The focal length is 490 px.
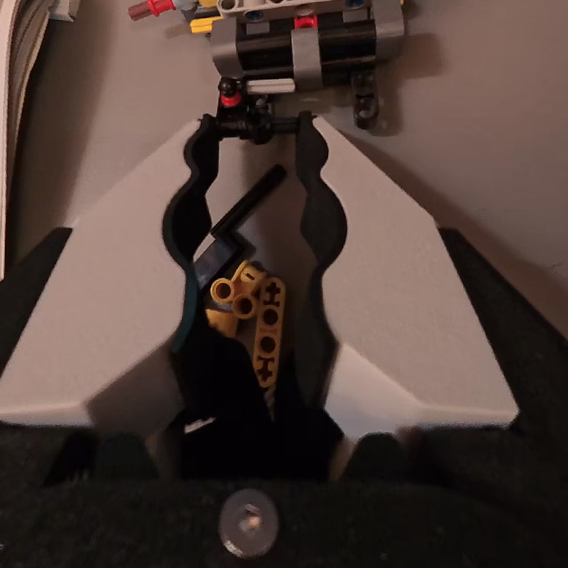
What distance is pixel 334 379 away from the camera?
75 millimetres

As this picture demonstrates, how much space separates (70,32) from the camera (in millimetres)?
167

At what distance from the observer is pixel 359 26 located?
0.444ft

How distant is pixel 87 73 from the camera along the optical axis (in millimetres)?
166

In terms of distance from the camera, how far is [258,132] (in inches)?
5.16

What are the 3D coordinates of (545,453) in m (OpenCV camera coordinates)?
(0.031, 0.019, 0.067)

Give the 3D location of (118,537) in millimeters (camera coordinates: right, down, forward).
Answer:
(-17, 24, 54)

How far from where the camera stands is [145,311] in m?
0.079

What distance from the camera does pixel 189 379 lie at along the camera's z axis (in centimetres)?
7.6

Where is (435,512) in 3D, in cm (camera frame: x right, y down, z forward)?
(1.5, 2.2, 5.8)

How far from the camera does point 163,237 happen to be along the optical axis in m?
0.091

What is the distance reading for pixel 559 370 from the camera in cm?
7.6
